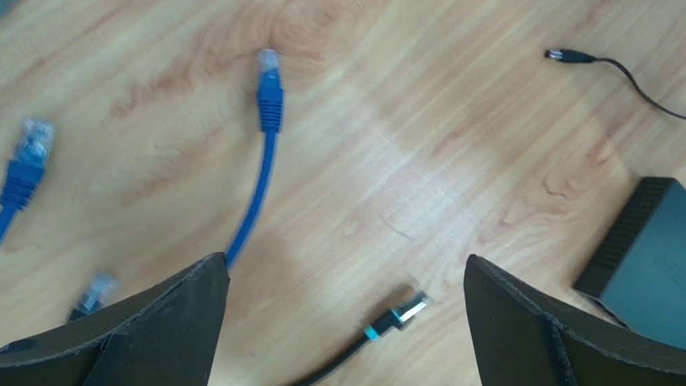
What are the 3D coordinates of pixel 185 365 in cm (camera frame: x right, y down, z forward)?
(-3.9, 4.3, 10.8)

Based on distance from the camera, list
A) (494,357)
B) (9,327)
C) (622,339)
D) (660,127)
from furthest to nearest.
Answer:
(660,127) → (9,327) → (494,357) → (622,339)

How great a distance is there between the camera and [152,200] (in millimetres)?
231

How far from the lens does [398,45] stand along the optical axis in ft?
0.86

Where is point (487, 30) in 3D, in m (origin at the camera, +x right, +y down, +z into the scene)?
(0.090, -0.101, 0.277)

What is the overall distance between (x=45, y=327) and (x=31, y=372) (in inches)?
8.01

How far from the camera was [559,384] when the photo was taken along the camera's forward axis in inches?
3.17

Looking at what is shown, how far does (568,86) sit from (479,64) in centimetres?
6.9

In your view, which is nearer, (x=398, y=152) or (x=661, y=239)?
(x=398, y=152)

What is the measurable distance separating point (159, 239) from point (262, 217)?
5.5 cm

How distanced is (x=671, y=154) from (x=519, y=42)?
0.15 meters

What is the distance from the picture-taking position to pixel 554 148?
297mm

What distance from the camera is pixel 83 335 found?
78 millimetres

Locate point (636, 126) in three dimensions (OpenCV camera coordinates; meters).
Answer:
(0.210, -0.048, 0.314)

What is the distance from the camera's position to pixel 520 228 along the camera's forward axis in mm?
294

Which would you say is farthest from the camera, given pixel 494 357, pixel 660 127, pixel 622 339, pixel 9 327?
pixel 660 127

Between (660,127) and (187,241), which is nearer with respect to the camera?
(187,241)

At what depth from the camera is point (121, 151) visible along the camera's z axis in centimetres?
22.5

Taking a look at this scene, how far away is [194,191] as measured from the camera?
0.24m

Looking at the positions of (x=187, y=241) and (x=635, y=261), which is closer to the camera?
(x=187, y=241)

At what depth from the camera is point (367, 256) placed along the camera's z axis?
26.6cm

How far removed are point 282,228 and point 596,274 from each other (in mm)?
217

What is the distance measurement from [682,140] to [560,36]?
0.437 feet
